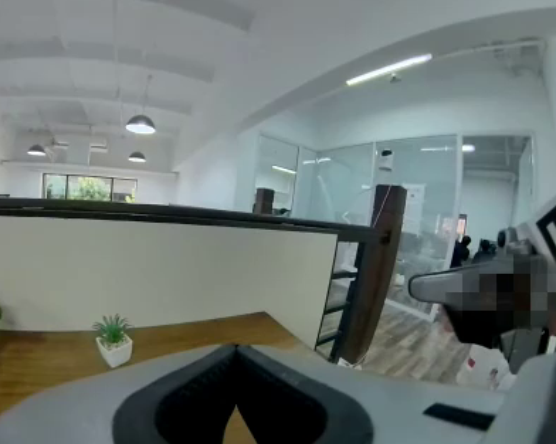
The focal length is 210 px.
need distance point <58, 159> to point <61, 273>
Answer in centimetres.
559.3 centimetres.
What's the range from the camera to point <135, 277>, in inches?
14.8 inches.
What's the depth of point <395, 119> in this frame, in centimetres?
282.6 centimetres.
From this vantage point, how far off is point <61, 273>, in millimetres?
277 millimetres.
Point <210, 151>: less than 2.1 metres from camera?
No.
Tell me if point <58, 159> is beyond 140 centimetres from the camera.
Yes.
